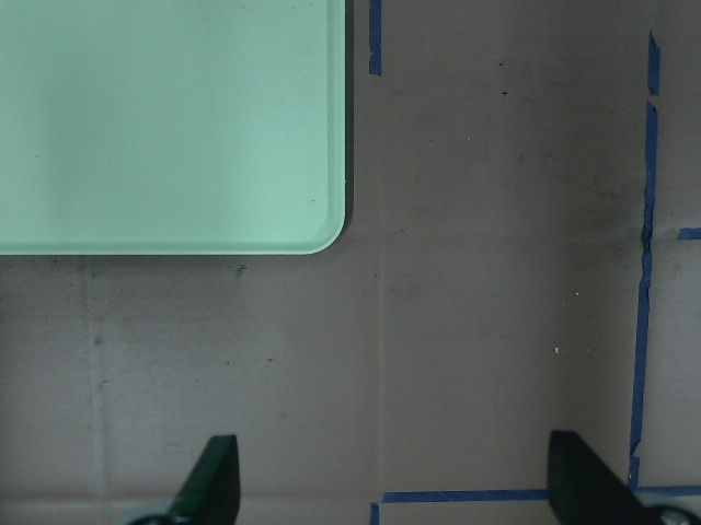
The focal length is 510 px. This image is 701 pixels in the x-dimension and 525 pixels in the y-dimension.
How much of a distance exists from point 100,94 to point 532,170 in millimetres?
364

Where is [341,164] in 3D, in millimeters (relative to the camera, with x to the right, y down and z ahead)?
(-9, -84, 427)

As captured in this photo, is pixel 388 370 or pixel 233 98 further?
pixel 388 370

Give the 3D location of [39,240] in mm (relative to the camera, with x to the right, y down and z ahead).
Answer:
(-262, -20, 425)

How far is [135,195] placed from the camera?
0.424 m

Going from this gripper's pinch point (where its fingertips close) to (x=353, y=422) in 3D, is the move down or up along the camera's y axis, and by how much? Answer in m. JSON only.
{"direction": "down", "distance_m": 0.083}

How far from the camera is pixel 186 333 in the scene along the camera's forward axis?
43.9 cm

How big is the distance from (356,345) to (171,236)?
0.183 m

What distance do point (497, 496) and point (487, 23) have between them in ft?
1.355

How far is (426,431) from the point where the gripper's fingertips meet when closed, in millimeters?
312

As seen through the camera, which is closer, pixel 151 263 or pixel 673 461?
pixel 151 263

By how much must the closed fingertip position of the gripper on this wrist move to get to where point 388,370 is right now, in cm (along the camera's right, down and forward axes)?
(2.0, 3.6, 28.7)

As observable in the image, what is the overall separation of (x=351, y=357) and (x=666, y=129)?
333 millimetres

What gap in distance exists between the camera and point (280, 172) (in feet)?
1.401

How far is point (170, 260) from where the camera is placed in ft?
1.416

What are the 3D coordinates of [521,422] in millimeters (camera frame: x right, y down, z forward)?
(152, 142, 455)

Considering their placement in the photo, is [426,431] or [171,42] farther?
[426,431]

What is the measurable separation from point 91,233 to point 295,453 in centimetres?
25.8

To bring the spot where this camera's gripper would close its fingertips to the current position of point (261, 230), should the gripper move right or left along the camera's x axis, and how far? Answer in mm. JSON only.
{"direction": "left", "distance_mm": 89}

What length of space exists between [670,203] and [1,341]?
1.932 ft

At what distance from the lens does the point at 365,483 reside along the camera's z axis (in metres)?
0.457

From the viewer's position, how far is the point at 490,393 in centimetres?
45.2

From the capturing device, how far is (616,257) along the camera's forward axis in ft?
1.450

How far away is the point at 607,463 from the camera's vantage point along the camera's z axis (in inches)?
18.13

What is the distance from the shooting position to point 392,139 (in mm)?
427
